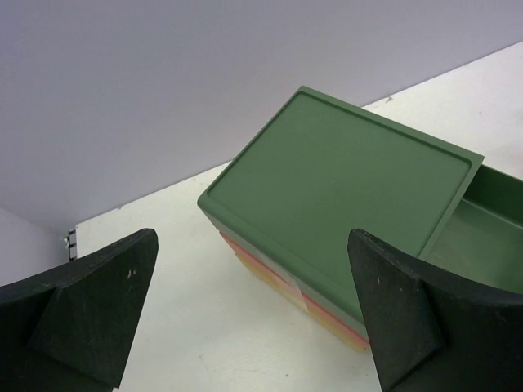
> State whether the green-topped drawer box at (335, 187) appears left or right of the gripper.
The green-topped drawer box at (335, 187)? right.
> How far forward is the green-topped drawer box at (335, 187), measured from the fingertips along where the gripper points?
0.115 m in the pointing direction.
